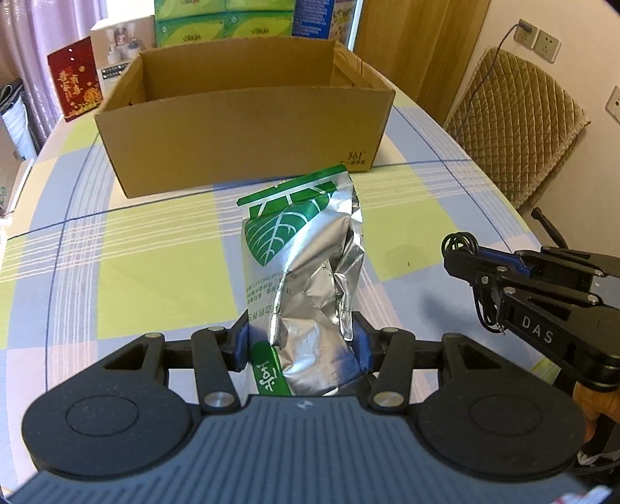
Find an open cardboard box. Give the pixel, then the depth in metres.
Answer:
(248, 135), 0.288 metres

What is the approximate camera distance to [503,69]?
60.7 cm

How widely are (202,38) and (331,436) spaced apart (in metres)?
0.576

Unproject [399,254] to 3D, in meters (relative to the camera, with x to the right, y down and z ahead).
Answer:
(0.103, 0.010, 0.311)

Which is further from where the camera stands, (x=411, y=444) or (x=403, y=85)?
(x=403, y=85)

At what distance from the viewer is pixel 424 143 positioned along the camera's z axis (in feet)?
1.495

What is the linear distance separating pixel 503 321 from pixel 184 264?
0.270 meters

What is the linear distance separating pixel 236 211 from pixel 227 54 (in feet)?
0.858

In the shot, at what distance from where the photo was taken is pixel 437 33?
64.6 centimetres

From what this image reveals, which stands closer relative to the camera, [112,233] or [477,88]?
[112,233]

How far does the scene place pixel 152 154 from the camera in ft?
0.879

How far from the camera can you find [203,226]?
304 mm

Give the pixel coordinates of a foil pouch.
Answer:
[306,267]

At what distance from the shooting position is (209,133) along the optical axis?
0.889ft

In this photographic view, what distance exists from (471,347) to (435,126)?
53.9 cm

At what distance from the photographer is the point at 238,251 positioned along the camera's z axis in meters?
0.290

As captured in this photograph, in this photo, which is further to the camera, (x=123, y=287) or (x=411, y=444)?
(x=123, y=287)

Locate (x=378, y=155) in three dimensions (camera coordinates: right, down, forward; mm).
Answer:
(108, -133, 413)

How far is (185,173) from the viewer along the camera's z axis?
306 millimetres
